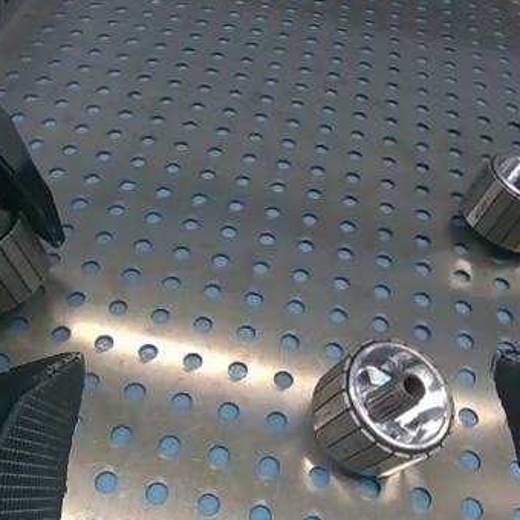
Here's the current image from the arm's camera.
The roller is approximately 43 mm in width.
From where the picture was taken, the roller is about 172 mm away.
